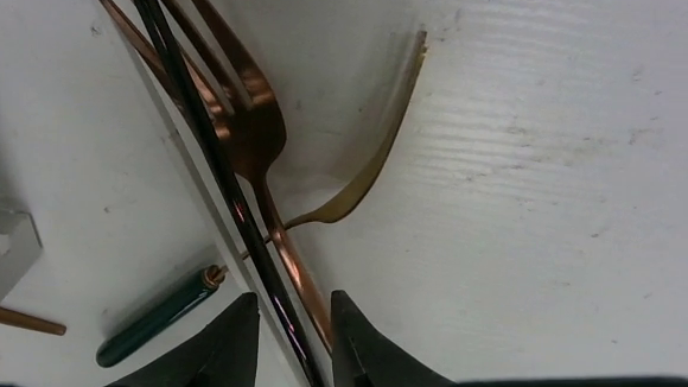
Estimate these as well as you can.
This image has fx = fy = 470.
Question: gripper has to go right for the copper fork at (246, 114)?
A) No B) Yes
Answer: A)

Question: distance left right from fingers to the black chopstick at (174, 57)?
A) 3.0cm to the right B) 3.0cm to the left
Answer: B)

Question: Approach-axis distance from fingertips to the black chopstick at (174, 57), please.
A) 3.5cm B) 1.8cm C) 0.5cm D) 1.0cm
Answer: A)

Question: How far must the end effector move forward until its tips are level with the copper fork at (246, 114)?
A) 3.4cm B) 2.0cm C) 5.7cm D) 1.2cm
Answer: A)

